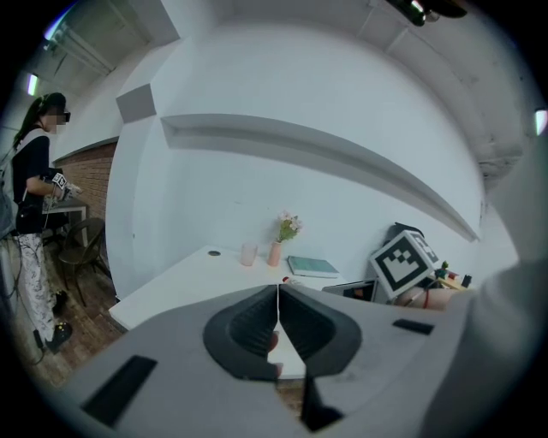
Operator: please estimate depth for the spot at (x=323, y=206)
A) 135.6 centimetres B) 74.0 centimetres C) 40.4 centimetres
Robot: B
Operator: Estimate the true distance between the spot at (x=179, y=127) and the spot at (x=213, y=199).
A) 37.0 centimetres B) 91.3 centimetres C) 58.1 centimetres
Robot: C
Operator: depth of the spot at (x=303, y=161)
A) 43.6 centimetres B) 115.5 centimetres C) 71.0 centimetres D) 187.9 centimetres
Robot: C
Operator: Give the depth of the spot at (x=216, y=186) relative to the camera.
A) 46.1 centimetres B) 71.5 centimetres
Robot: B
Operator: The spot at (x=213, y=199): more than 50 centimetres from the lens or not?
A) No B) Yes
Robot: B
